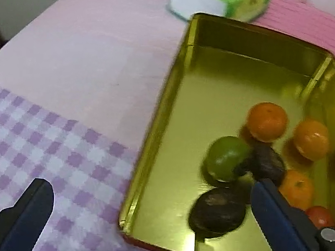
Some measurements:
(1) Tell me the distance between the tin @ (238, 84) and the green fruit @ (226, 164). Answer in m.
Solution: 0.113m
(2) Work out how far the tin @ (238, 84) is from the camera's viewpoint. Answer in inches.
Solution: 10.6in
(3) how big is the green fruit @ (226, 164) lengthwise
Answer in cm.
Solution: 3.7cm
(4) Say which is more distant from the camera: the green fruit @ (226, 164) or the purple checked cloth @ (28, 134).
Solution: The purple checked cloth
